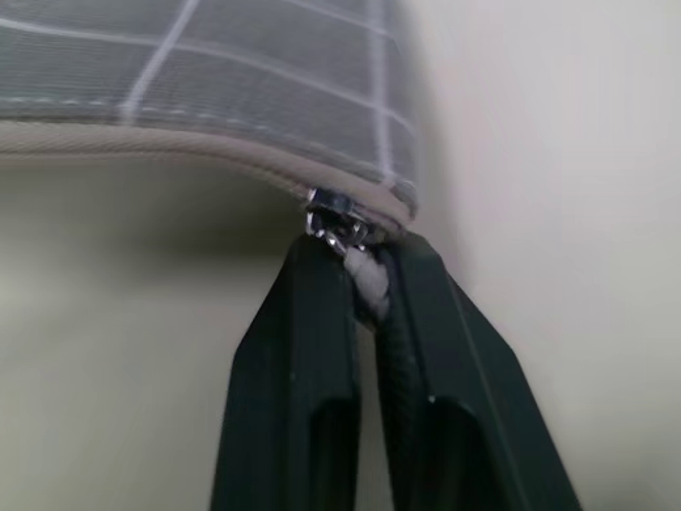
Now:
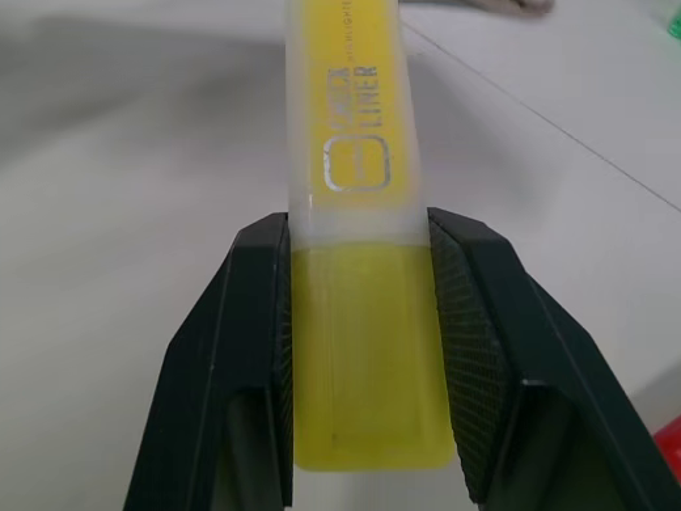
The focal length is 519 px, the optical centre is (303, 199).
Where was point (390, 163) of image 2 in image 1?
moved
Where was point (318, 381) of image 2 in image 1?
moved
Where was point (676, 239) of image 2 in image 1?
out of view
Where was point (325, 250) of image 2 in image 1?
moved
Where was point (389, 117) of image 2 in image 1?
moved
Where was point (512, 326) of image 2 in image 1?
on the gripper
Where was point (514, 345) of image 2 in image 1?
on the gripper
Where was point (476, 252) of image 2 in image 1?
on the gripper
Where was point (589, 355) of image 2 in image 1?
on the gripper
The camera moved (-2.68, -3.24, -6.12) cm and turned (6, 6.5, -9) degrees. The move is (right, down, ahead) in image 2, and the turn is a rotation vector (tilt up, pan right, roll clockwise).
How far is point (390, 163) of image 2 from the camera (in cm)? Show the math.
Match in image 1: it moved, so can't triangulate
Estimated depth ≈ 9.4 cm
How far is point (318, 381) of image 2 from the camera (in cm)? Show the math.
Match in image 1: it moved, so can't triangulate
Estimated depth ≈ 7.8 cm
